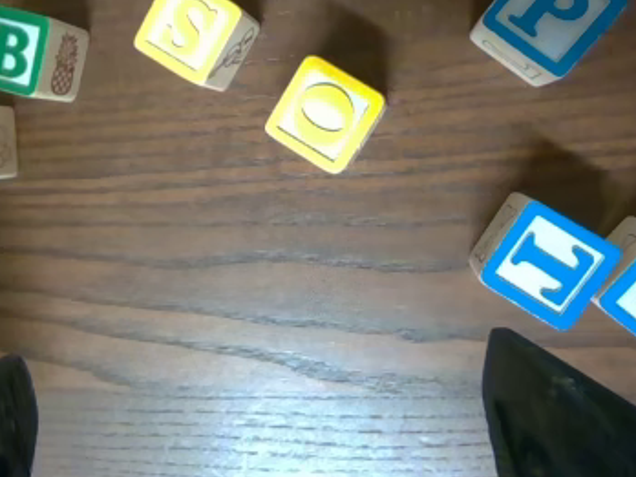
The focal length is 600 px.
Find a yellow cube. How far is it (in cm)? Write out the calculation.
Pixel: (329, 108)
Endpoints: (285, 90), (366, 140)
Size in pixels = √((366 - 285)² + (140 - 90)²) = 95 px
Actual size ≈ 3.1 cm
Distance = focal length × actual size / size in pixels = 600 × 3.1 / 95 = 19.6 cm
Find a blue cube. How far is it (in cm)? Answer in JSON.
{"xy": [558, 6], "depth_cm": 17.3}
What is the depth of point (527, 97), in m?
0.204
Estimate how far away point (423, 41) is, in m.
0.212
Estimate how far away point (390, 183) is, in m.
0.217
